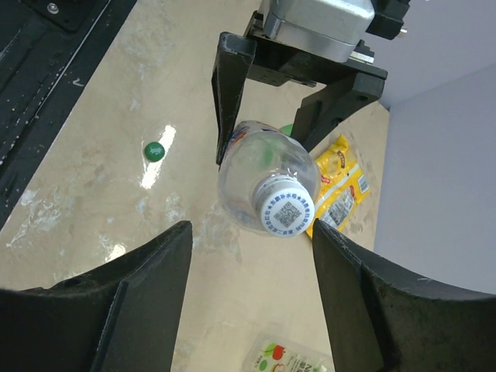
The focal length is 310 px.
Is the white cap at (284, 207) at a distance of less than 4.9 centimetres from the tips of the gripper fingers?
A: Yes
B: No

A: Yes

